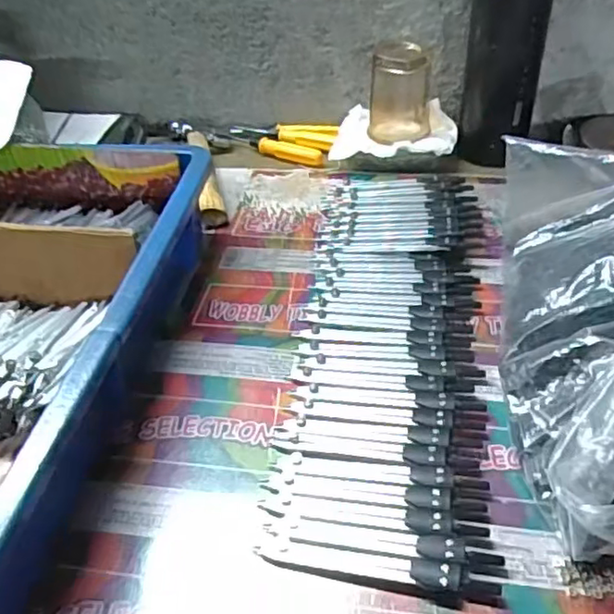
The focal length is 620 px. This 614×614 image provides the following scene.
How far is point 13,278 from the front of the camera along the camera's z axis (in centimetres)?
42.6

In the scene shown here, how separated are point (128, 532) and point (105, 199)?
28.7 cm

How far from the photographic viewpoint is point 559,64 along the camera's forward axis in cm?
58.9

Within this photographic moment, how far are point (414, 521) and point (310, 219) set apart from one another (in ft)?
0.967

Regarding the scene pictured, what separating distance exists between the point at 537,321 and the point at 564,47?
1.105ft

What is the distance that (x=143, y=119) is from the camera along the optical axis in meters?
0.674

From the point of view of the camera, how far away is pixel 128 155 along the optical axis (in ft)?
1.560

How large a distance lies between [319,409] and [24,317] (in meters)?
0.206

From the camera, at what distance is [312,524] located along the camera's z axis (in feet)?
1.039

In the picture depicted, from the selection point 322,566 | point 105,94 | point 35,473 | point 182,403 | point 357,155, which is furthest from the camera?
point 105,94

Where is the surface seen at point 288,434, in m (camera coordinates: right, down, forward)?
(-0.010, 0.074, 0.361)

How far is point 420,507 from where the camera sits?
31.8 centimetres

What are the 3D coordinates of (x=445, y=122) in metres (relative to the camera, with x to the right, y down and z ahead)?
(0.133, -0.178, 0.601)

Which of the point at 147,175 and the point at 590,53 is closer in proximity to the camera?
the point at 147,175

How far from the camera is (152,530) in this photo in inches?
12.63

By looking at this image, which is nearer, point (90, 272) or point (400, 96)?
point (90, 272)

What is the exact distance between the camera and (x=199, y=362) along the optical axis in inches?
16.25

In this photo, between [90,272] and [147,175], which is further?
[147,175]

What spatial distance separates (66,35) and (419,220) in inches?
15.98

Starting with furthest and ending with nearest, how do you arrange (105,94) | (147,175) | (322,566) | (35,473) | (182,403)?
(105,94) → (147,175) → (182,403) → (322,566) → (35,473)

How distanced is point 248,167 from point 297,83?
0.105 m

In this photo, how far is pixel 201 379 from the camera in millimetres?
401

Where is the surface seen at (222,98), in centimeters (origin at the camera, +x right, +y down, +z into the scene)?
(-8.8, -21.6, 64.8)
